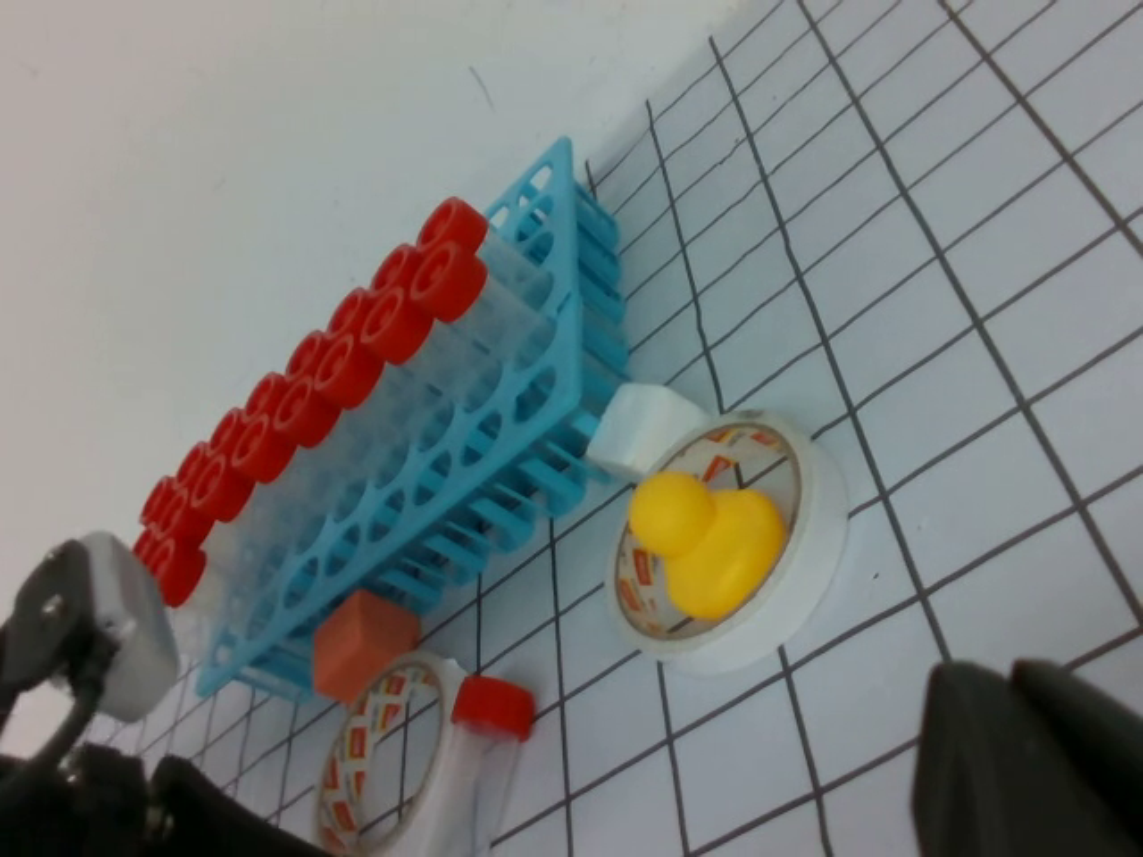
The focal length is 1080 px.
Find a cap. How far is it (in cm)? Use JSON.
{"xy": [450, 281], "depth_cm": 41.4}
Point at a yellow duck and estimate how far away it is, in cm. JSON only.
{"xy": [720, 540], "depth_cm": 34.3}
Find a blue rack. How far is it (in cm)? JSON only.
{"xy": [411, 534], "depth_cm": 45.2}
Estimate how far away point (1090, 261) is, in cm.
32.6
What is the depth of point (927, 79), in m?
0.428
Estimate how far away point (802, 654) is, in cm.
32.7
